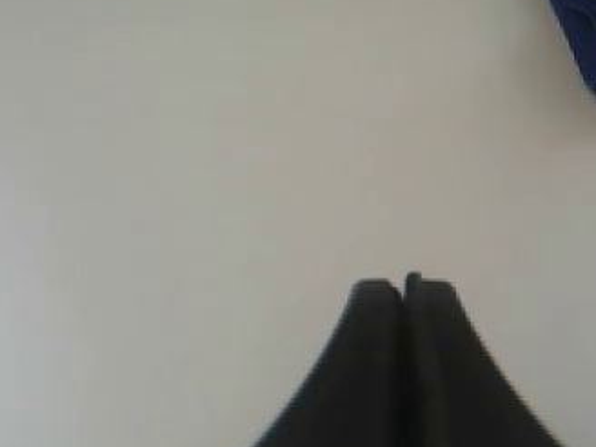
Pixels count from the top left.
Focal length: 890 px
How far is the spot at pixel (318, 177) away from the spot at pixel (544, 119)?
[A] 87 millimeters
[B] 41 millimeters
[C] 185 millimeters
A
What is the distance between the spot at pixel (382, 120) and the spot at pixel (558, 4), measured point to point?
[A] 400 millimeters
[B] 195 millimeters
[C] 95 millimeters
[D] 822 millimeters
C
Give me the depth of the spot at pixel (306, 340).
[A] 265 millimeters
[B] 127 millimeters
A
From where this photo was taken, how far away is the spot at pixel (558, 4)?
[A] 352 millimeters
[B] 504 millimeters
A
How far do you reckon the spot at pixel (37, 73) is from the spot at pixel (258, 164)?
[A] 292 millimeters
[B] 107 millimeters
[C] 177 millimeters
B
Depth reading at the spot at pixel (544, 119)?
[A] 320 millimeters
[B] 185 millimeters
A
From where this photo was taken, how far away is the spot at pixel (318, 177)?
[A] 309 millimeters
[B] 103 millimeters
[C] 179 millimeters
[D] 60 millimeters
A
